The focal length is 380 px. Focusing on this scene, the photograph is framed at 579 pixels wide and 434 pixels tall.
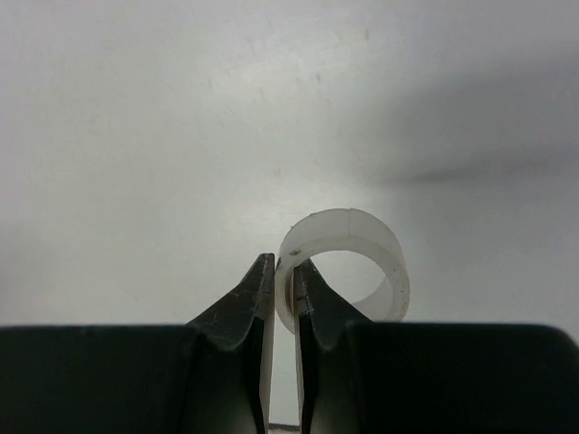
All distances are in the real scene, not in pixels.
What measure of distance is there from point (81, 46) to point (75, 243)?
155 millimetres

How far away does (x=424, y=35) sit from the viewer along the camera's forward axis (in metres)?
0.20

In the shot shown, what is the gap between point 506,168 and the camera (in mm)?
213

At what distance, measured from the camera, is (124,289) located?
1.026 ft

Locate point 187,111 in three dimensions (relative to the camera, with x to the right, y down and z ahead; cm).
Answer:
(-6.8, -7.0, 24.9)

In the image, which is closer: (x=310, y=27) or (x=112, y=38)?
(x=310, y=27)

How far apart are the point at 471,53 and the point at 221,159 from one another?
16.0cm

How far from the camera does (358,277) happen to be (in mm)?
256

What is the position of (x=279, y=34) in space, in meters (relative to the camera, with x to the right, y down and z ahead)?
(-0.006, -0.107, 0.219)

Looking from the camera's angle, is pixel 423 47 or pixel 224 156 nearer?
pixel 423 47

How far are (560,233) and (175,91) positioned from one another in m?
0.25

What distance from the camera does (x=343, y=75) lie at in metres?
0.22

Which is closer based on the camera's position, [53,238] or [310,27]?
[310,27]

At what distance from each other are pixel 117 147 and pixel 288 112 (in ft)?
0.43

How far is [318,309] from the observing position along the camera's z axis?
89 mm

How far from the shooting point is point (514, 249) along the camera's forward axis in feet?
0.74

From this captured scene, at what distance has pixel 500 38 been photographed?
0.19 metres

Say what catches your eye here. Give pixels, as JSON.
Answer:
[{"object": "translucent white tape ring", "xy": [349, 227]}]
